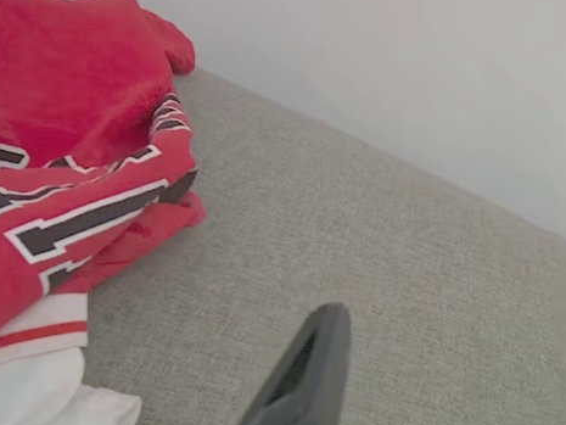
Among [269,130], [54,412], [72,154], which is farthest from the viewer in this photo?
[269,130]

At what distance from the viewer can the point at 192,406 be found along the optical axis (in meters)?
0.239

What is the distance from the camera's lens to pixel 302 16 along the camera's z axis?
0.549 m

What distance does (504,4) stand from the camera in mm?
494

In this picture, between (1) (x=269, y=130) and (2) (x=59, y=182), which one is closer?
(2) (x=59, y=182)

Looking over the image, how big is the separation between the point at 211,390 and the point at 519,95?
41.3 centimetres

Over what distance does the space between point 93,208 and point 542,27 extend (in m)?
0.418

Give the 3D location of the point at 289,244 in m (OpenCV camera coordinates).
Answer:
(0.004, 0.016, 0.322)

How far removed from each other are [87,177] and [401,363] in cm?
14.8

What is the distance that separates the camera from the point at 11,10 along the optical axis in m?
0.377

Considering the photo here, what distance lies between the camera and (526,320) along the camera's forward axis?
0.318 metres

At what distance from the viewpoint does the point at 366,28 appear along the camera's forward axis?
21.19 inches

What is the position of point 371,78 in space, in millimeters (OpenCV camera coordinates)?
(80, -124, 560)

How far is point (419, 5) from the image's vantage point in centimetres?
51.6

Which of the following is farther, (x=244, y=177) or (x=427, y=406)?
(x=244, y=177)

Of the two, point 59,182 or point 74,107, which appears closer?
point 59,182

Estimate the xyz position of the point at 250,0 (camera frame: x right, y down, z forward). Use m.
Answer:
(-0.026, -0.183, 0.555)

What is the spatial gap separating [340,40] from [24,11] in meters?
0.255

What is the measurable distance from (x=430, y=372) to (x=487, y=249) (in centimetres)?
12.6

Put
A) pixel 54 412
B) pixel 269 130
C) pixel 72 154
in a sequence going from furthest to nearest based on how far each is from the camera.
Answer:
1. pixel 269 130
2. pixel 72 154
3. pixel 54 412

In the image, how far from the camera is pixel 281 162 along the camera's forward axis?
388 millimetres

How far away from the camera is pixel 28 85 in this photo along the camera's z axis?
0.342 metres

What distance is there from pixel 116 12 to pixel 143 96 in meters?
0.087
